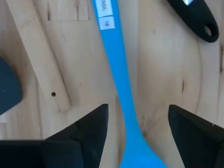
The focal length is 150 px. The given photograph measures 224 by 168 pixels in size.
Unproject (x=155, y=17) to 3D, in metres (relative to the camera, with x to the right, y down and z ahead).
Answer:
(0.040, -0.061, 0.137)

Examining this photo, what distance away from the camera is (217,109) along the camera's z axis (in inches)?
5.62

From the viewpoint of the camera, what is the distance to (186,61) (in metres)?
0.14

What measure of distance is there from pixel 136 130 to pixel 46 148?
0.353 feet

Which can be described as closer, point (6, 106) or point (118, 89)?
point (118, 89)

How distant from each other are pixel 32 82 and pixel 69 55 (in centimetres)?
4.5

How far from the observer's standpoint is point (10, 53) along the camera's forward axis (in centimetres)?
15.3

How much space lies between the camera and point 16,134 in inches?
6.43

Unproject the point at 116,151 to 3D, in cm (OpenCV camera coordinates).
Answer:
(0.4, 7.0, 15.7)

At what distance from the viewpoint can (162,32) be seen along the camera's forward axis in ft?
0.45

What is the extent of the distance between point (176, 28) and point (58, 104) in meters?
0.13

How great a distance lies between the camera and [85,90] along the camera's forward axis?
15.1 centimetres

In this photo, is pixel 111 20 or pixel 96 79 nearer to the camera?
pixel 111 20

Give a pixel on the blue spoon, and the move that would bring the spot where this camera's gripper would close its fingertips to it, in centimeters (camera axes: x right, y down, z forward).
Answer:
(117, 79), offset (-1.4, -2.2, 2.5)

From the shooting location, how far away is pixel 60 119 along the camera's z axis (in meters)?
0.16

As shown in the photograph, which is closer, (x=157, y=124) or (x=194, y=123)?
(x=194, y=123)

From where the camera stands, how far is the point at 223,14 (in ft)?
0.43

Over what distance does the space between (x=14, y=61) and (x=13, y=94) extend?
0.03 m
